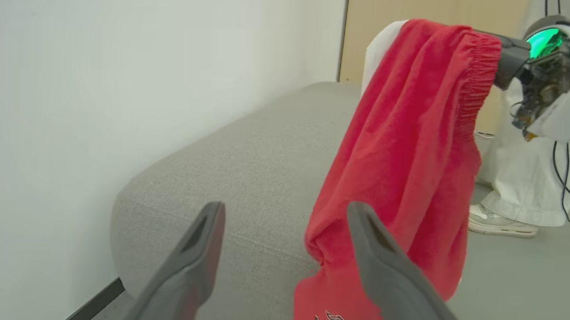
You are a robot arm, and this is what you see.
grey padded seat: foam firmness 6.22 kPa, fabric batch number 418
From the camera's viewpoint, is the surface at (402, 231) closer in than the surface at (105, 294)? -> yes
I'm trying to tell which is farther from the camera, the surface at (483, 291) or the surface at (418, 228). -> surface at (483, 291)
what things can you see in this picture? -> a red piece of clothing, a grey padded surface, gripper fingers, another robot arm, a shoe and a white wall.
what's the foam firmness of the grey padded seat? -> 6.22 kPa
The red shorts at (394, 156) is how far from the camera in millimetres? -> 243
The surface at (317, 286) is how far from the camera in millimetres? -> 309
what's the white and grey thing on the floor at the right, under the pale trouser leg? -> it's a shoe.
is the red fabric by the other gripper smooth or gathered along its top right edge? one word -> gathered
